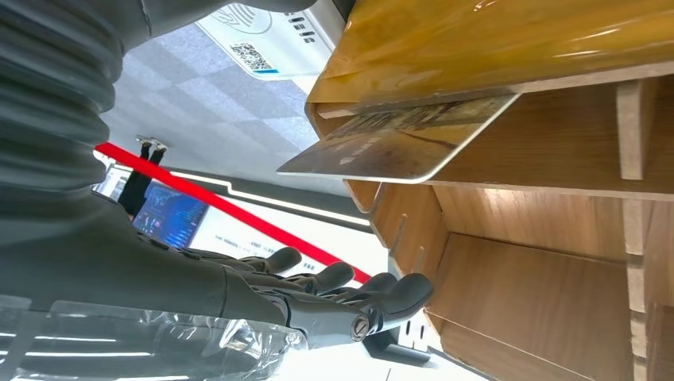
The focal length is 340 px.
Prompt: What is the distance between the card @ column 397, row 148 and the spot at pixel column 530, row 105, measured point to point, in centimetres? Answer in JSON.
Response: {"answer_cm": 6.0}

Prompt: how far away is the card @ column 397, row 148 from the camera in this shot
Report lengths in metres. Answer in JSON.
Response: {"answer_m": 0.080}

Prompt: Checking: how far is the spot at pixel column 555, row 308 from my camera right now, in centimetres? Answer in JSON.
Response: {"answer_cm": 15.9}

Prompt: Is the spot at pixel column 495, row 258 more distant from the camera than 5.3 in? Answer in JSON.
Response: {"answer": true}

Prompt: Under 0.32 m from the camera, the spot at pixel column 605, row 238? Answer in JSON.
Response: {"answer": true}

